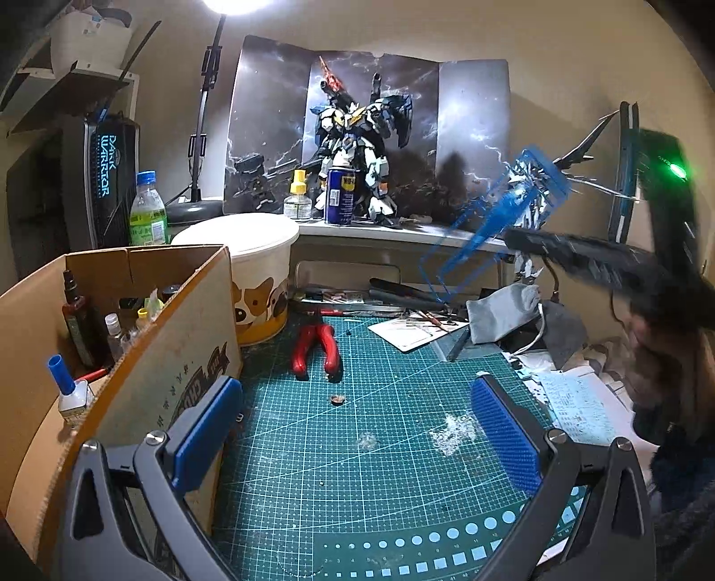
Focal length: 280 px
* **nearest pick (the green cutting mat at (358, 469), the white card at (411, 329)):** green cutting mat
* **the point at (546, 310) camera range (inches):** 14.4
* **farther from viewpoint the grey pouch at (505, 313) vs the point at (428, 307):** point at (428, 307)
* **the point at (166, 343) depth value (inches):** 4.9
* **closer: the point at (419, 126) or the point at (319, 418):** point at (319, 418)
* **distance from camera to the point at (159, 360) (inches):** 4.5
